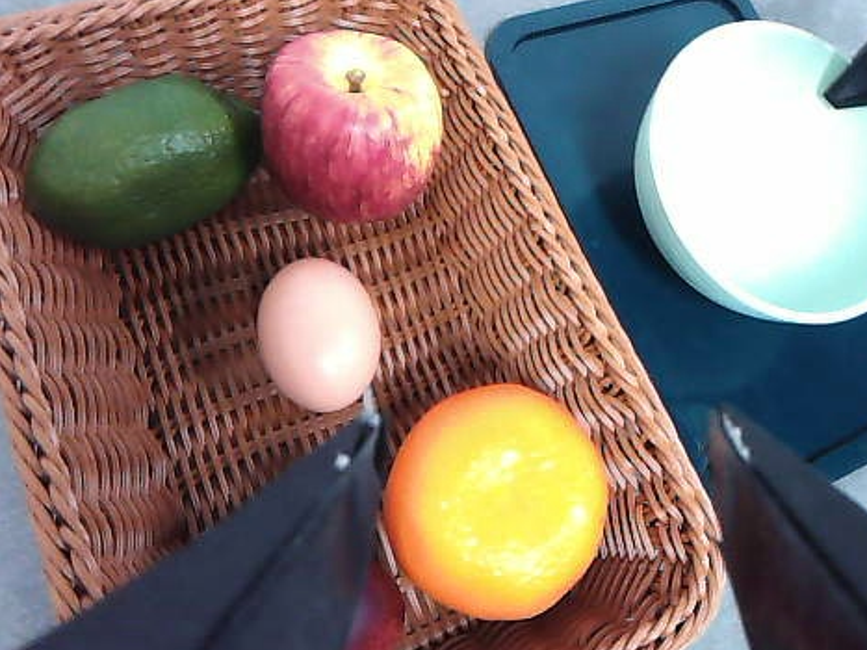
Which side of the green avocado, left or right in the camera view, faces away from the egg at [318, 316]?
Left.
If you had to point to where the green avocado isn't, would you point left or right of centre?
Right.
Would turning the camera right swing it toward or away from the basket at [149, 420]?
Away from.
